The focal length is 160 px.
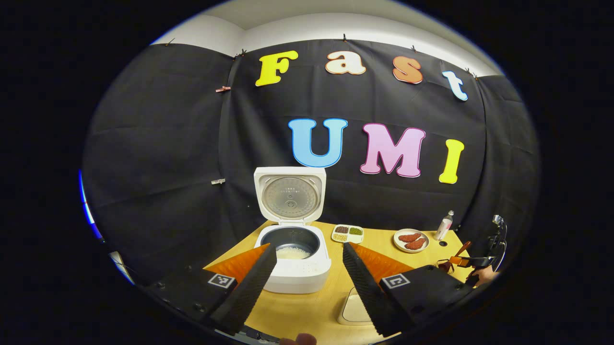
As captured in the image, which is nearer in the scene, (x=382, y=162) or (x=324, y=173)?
(x=324, y=173)

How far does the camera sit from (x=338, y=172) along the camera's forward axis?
2.702 ft

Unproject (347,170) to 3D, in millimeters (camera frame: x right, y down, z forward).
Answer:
(222, -34, 809)

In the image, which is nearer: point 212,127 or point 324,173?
point 324,173

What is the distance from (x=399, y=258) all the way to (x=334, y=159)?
2.185 feet

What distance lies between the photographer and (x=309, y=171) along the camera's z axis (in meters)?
0.486

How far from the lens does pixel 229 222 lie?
1.023 meters

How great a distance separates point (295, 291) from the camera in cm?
32.4

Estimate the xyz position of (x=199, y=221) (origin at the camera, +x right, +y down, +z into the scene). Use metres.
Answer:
(-0.716, 0.342, 0.809)

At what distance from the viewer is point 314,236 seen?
1.683ft

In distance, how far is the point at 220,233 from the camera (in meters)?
0.966

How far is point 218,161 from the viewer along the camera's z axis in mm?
933

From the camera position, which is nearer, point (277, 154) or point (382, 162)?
point (382, 162)

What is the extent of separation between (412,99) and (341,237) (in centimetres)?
93.1

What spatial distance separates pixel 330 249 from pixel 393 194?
482mm

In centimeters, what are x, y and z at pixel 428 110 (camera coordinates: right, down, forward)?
(69.1, -42.1, 58.1)

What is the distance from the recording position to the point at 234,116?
0.883m

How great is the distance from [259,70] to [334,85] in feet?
1.727

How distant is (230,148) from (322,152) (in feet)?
2.037

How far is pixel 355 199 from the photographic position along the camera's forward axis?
2.725ft

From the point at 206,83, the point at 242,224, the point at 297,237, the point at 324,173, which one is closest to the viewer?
the point at 324,173

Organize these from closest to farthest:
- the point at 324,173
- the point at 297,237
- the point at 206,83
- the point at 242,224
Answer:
the point at 324,173 → the point at 297,237 → the point at 206,83 → the point at 242,224

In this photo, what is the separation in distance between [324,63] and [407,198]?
1.024m
